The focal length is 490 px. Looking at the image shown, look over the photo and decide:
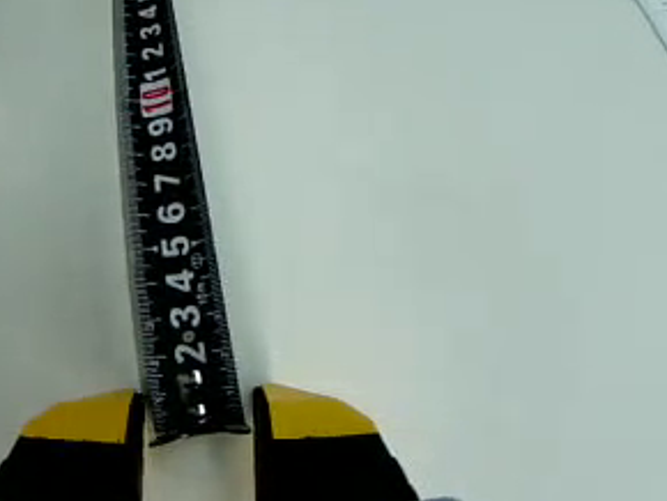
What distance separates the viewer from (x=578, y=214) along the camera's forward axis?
0.587ft

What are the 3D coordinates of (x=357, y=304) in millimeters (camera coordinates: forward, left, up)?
(149, -8, -17)

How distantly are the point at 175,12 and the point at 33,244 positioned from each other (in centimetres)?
10.4

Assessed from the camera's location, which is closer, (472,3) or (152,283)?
(152,283)

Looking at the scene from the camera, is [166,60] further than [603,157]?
No

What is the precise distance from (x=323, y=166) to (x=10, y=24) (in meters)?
0.14

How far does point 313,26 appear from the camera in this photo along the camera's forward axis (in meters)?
0.17

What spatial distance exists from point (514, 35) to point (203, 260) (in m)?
0.17

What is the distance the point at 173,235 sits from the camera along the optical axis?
12.8 centimetres

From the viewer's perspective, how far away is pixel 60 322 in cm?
12.6

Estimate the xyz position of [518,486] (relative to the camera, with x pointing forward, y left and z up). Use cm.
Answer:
(14.6, -6.8, -8.1)

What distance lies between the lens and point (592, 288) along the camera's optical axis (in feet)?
0.56

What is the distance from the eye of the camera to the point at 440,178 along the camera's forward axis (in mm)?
168

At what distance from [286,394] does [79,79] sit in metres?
0.13

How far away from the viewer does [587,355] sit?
164 mm

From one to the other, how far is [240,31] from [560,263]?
5.88 inches

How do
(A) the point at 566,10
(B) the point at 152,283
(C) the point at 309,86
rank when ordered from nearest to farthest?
1. (B) the point at 152,283
2. (C) the point at 309,86
3. (A) the point at 566,10

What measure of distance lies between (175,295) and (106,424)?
0.04 metres

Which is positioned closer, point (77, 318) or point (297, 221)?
point (77, 318)

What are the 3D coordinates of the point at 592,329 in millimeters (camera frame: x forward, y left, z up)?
(167, -101, -34)

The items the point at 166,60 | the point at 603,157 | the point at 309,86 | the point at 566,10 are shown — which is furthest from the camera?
the point at 566,10

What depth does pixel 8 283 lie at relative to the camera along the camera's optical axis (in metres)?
0.12

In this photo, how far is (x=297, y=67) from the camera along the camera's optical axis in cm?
16.8
